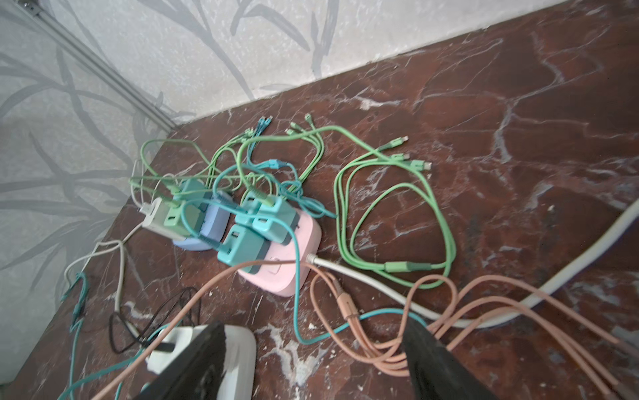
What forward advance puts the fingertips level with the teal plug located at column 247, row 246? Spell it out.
Six inches

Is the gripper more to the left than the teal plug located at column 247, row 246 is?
No

